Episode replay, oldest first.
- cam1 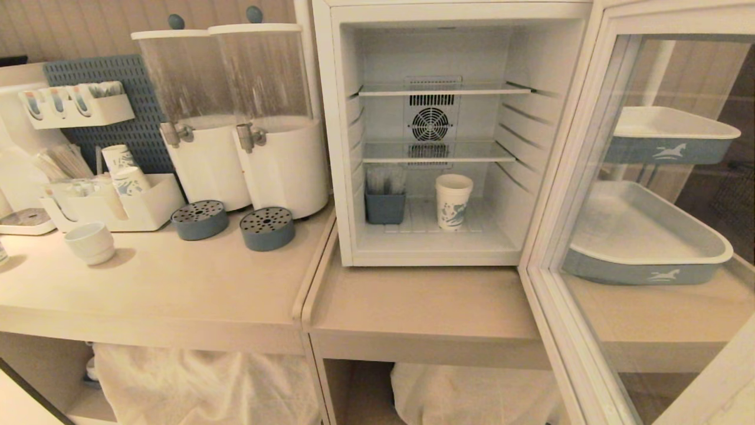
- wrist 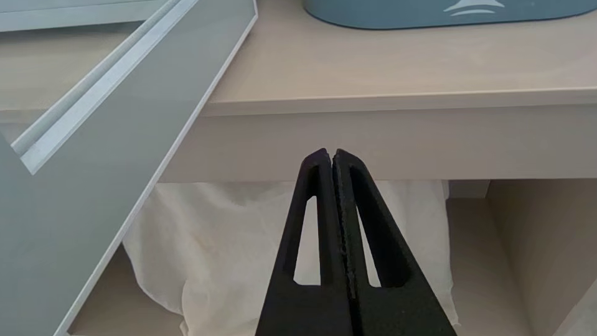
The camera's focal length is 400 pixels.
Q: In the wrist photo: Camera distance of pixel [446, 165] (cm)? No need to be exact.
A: About 38 centimetres
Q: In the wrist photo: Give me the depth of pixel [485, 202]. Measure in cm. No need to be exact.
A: About 85 centimetres
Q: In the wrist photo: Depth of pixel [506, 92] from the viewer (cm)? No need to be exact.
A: About 32 centimetres
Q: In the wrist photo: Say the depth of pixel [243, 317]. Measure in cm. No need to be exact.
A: About 68 centimetres
